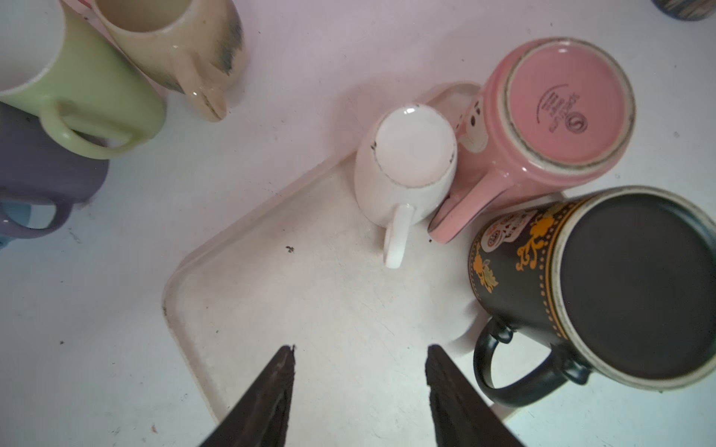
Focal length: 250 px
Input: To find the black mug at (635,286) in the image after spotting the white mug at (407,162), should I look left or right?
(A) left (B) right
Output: B
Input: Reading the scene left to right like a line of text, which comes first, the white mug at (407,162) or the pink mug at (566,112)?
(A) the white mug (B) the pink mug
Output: A
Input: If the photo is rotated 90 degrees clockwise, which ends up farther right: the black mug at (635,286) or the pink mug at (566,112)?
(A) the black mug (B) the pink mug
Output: B
